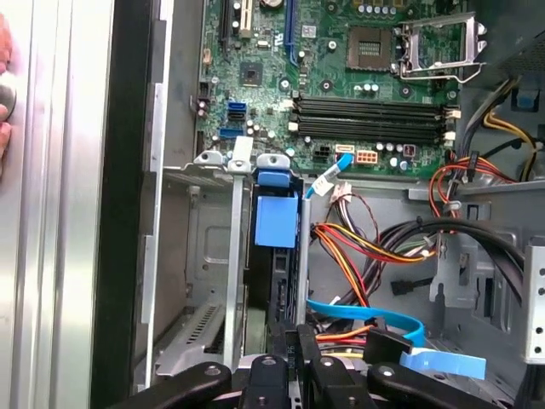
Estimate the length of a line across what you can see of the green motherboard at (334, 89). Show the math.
Physical size ≈ 24.2 cm
Endpoints: (200, 89), (457, 89)
Size in pixels = 457 - 200 = 257 px
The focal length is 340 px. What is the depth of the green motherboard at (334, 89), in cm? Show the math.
Depth = focal length * physical size / size in pixels = 340 * 24.2 / 257 = 32.0 cm
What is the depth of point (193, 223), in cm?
33.2
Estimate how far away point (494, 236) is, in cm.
23.1
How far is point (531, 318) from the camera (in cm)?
17.1
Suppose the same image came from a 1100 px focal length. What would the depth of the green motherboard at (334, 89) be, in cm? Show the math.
Depth = focal length * physical size / size in pixels = 1100 * 24.2 / 257 = 103.6 cm
